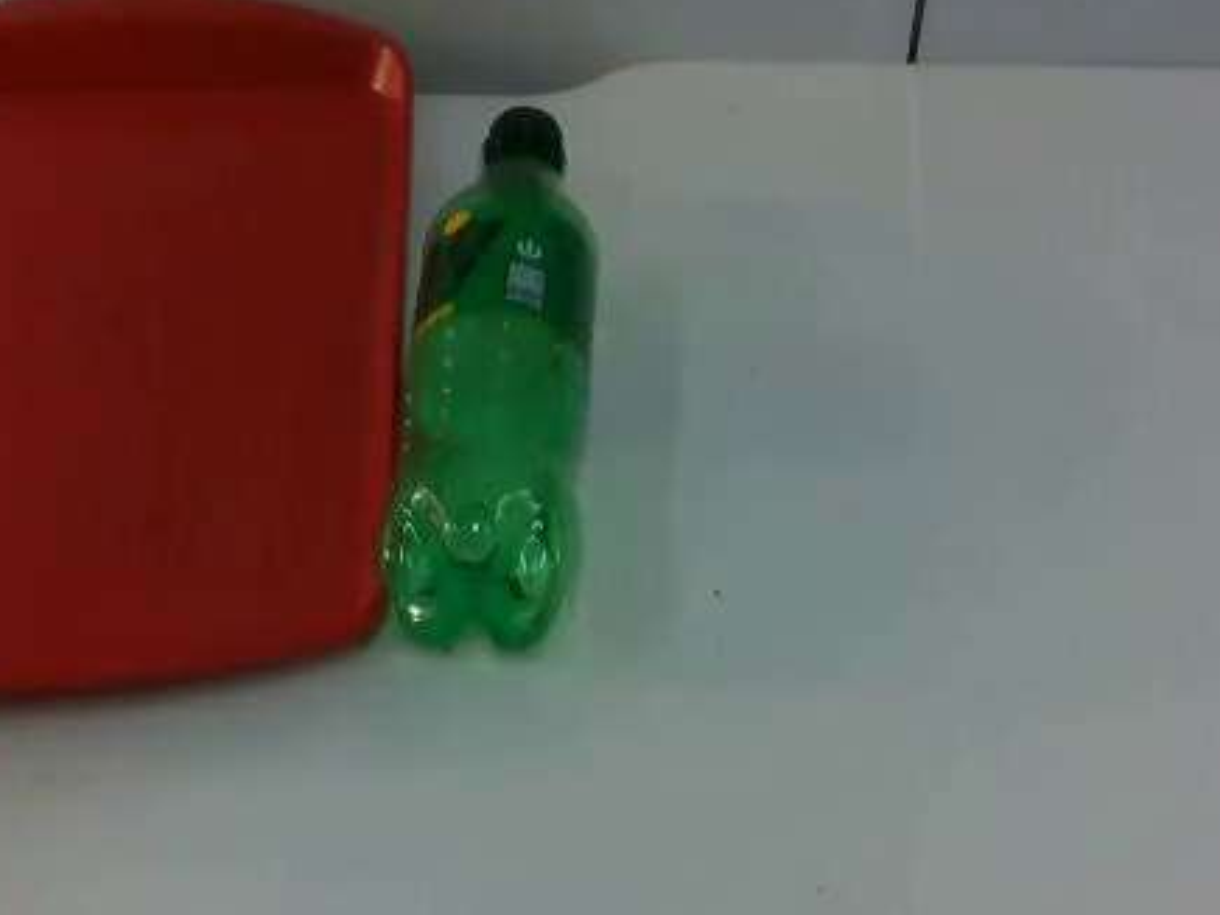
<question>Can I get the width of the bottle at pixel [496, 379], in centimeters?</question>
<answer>5.8</answer>
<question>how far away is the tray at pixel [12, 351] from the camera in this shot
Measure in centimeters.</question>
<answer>62.0</answer>
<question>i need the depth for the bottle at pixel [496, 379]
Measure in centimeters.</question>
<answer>51.3</answer>
